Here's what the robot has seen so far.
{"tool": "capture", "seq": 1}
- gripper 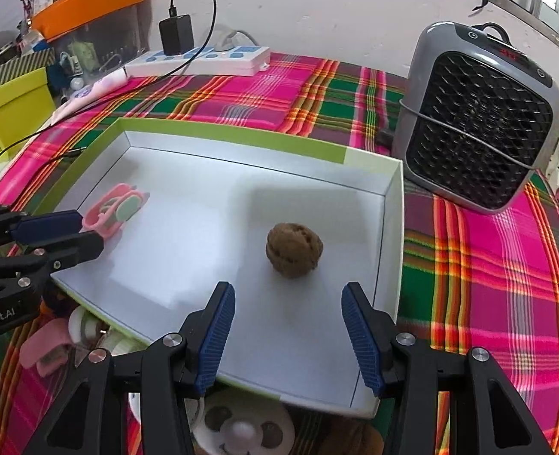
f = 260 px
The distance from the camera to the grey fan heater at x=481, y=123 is 4.8 inches.
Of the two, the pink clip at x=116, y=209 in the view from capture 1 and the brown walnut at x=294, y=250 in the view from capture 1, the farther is the pink clip.
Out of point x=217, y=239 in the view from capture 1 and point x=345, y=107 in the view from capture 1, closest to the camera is point x=217, y=239 in the view from capture 1.
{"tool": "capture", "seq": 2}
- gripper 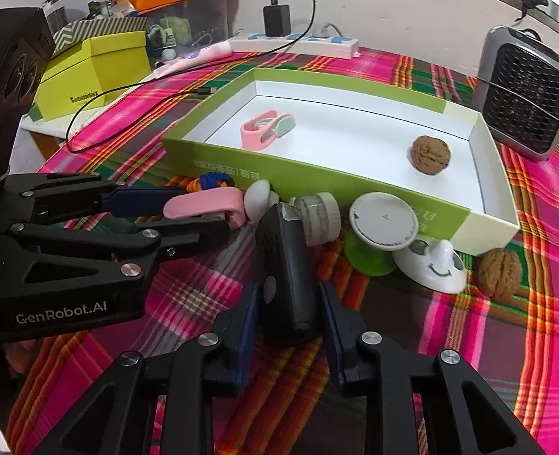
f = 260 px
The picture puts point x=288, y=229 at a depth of 4.8 inches.
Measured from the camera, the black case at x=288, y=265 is 4.3 inches away.
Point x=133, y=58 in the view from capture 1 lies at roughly 17.3 inches from the camera.
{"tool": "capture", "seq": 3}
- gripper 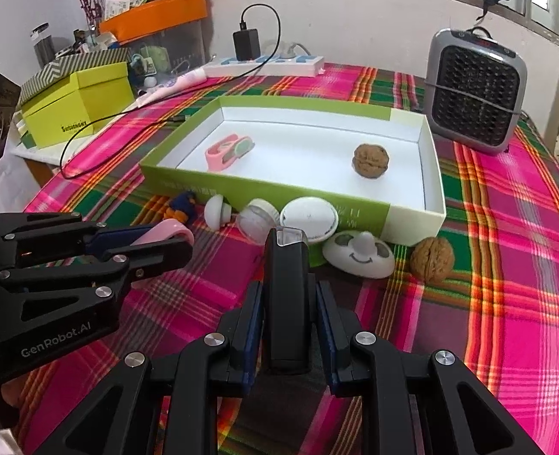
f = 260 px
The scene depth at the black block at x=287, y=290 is 4.2 inches.
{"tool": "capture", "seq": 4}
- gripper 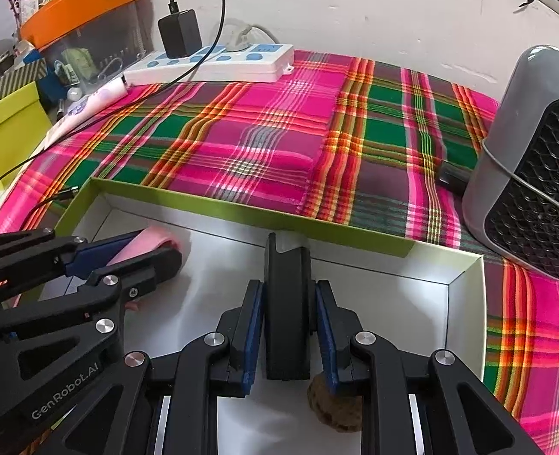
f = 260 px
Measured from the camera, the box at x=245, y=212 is 4.9 inches away.
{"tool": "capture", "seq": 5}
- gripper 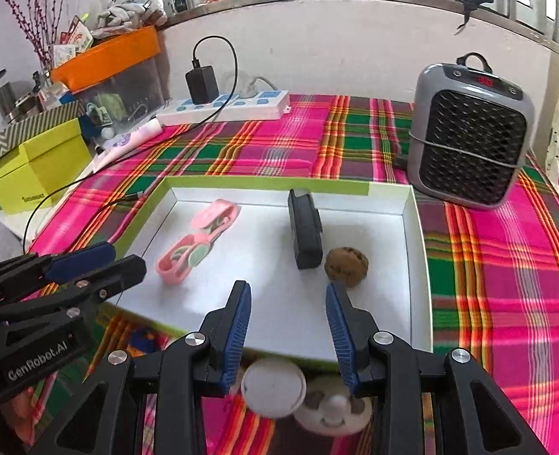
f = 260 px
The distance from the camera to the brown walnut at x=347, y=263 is 6.8 inches.
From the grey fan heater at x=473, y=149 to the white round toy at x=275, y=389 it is 9.1 inches.
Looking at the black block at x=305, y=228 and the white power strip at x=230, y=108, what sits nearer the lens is the black block.
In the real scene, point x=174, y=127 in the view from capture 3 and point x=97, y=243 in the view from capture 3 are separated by 10.1 inches, point to point.
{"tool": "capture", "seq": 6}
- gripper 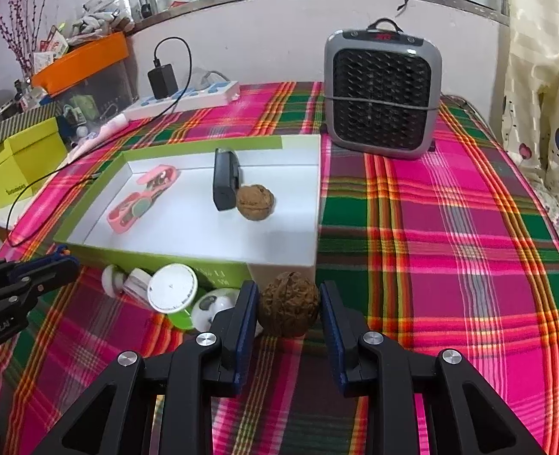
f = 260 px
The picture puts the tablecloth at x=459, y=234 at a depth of 7.2 inches.
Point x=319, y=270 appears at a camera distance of 7.1 inches.
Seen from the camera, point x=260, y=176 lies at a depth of 10.2 inches.
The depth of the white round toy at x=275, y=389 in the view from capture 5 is 4.6 inches.
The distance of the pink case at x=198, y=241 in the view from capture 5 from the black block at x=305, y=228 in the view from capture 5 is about 3.6 inches.
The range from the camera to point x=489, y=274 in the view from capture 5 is 6.6 inches.
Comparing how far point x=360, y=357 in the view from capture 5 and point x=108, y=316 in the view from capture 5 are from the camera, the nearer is point x=360, y=357 in the view from capture 5.
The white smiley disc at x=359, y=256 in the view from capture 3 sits 5.6 inches from the camera.
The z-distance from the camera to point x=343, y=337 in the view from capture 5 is 3.3 inches.
